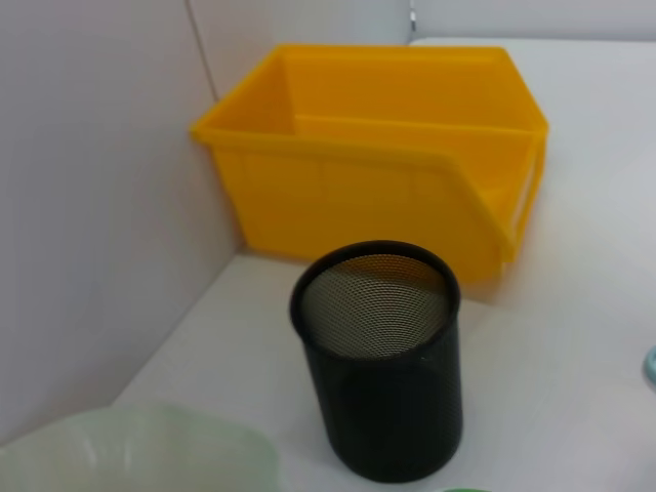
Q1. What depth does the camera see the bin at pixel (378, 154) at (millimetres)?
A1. 377 mm

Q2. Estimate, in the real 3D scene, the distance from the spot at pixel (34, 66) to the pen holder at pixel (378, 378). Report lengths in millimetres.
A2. 232 mm

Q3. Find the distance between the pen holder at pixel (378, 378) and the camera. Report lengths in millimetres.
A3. 280 mm

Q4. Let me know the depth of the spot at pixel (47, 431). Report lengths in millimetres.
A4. 330 mm

